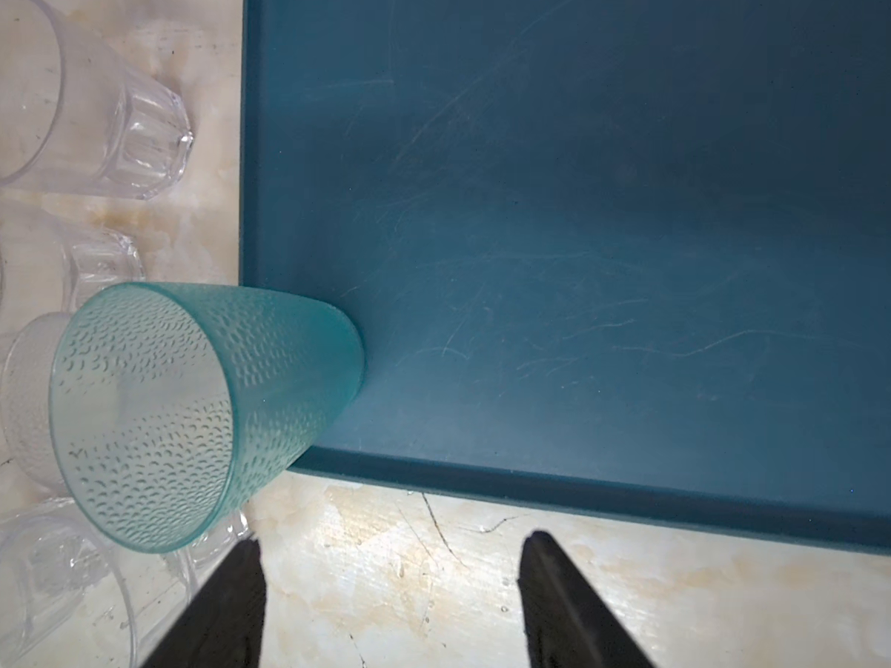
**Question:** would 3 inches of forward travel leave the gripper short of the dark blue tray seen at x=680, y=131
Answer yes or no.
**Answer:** Yes.

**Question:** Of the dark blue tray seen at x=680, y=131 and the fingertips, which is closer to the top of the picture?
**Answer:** The dark blue tray seen at x=680, y=131.

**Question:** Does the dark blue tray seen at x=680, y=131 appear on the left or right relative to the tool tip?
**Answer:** Right.

